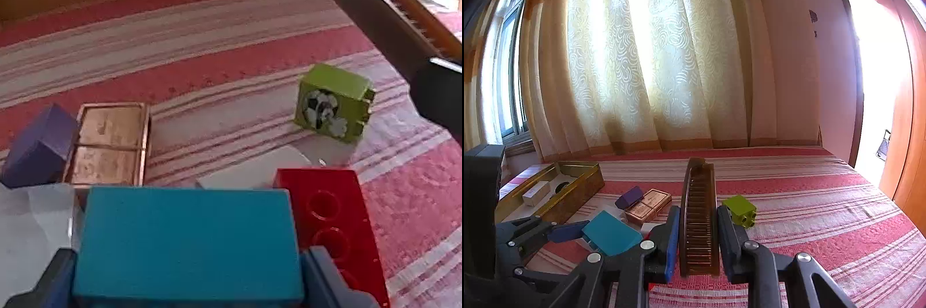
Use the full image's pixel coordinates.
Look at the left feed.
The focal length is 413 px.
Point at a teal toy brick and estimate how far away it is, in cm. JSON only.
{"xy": [185, 234], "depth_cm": 11.3}
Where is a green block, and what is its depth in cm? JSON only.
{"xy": [333, 101], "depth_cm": 22.4}
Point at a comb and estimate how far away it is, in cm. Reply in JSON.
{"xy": [397, 12], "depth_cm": 11.9}
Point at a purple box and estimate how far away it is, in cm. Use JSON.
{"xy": [40, 144], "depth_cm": 18.5}
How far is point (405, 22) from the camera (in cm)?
11.6
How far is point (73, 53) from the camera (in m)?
0.34
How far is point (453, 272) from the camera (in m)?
0.16
